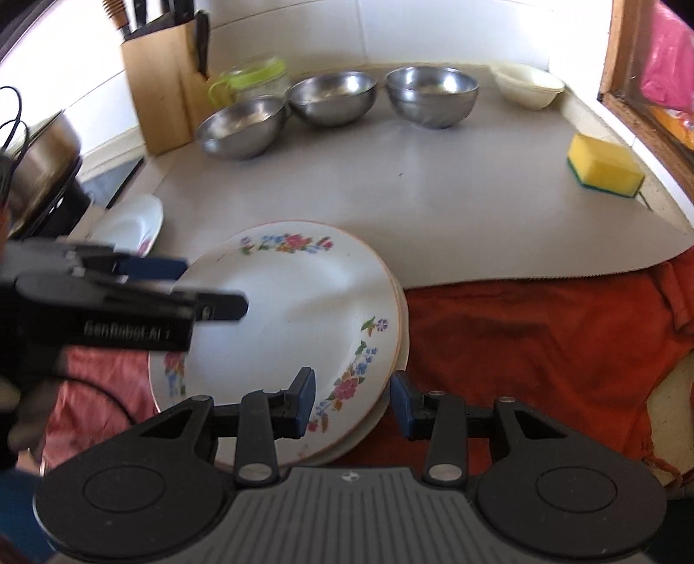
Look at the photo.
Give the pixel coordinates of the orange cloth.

<542, 347>

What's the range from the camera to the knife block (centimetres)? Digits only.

33.1

